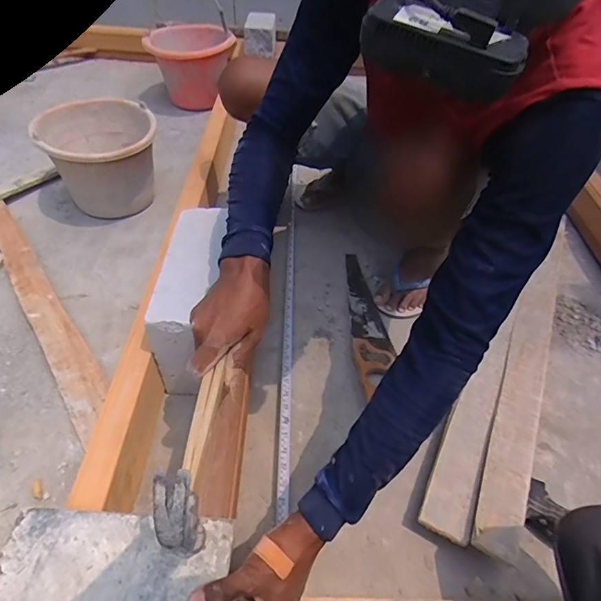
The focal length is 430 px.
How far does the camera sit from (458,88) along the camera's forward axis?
0.953 ft

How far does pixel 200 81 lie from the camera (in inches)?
56.29

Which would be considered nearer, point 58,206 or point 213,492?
point 213,492

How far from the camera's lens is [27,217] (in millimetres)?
1047

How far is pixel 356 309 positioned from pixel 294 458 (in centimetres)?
34.5

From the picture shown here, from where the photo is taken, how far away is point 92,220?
107.8 cm

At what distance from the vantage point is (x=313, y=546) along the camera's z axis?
17.78 inches

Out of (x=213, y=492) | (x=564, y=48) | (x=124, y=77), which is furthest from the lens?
(x=124, y=77)

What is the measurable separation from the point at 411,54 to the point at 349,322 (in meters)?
0.632

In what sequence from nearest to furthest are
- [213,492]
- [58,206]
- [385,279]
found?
[213,492], [385,279], [58,206]

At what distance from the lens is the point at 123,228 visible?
1.035 meters

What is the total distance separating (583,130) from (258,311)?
380 mm

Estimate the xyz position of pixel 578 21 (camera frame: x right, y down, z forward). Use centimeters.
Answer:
(28.0, -28.1, 43.5)

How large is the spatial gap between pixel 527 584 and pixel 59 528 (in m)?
0.609

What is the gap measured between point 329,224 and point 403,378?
66.7 centimetres

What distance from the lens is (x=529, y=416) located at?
704 millimetres

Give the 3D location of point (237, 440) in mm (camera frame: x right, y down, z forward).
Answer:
(-84, 189, 583)

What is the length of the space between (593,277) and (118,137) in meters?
1.232

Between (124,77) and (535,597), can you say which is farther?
(124,77)

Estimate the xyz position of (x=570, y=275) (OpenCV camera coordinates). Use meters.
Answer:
(0.638, -0.059, 1.022)

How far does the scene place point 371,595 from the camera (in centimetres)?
56.9

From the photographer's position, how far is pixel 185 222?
76.1 centimetres

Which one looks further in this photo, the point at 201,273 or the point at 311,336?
the point at 311,336
